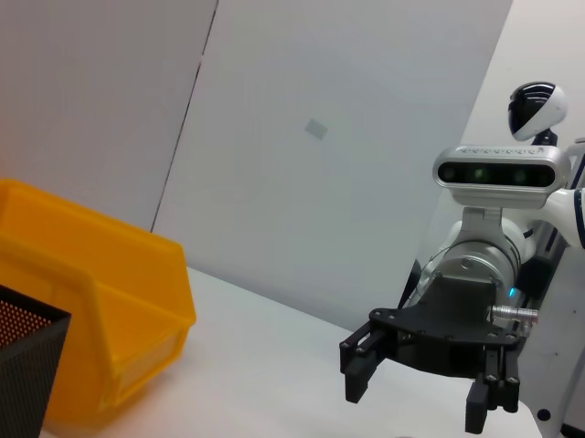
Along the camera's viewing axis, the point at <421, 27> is 80 cm out.
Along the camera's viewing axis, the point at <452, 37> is 79 cm out.
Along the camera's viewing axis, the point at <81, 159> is 65 cm out.
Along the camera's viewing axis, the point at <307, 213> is 85 cm out.
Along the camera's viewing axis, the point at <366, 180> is 84 cm out.
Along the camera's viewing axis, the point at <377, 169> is 83 cm out.
